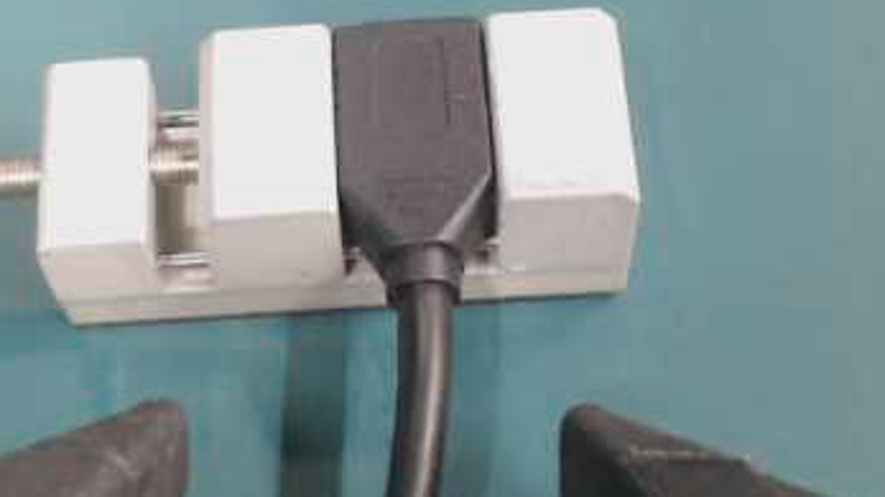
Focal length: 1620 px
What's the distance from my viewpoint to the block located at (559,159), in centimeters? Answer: 16.8
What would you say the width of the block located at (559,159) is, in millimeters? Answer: 14
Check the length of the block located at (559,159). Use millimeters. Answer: 31
